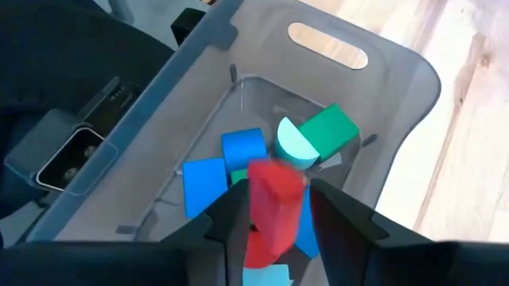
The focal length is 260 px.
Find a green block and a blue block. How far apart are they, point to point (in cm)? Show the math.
Green block: pixel (329, 129), depth ≈ 18.8 cm
Blue block: pixel (242, 142), depth ≈ 18.0 cm
Gap across the image ≈ 6.4 cm
Depth gap = 18.8 − 18.0 = 0.8 cm
Straight-line distance = √(gap across the image² + depth gap²) = √(6.4² + 0.8²) = 6.4 cm
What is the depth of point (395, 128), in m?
0.218
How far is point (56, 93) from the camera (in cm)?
42.7
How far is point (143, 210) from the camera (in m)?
0.187
